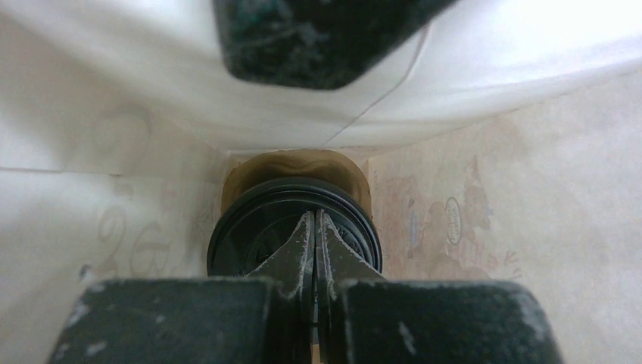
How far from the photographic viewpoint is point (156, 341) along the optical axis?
3.0 cm

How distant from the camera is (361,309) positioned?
0.032 m

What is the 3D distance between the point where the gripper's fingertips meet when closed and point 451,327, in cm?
11.9

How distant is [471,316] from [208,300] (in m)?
0.026

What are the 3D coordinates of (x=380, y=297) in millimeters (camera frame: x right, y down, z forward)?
(6, 11, 33)

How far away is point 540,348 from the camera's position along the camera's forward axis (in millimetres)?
30

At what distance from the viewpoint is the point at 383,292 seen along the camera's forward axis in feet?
0.109

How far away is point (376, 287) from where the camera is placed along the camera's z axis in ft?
0.110

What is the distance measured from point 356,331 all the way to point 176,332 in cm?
1.7

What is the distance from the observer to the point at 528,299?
0.033 metres

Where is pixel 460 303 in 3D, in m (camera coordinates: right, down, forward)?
(0.014, 0.012, 0.032)

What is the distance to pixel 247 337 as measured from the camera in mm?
31

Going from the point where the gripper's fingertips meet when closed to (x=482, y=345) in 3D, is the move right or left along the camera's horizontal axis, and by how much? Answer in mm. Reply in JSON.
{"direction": "right", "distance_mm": 17}

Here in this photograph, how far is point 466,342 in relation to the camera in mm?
30

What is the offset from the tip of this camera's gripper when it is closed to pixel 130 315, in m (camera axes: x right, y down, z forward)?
(-0.017, -0.004, -0.118)

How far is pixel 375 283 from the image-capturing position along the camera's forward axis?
1.34 inches

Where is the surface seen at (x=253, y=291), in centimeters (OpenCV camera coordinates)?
(-0.7, 1.1, 3.3)

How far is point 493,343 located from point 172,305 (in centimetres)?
3.1
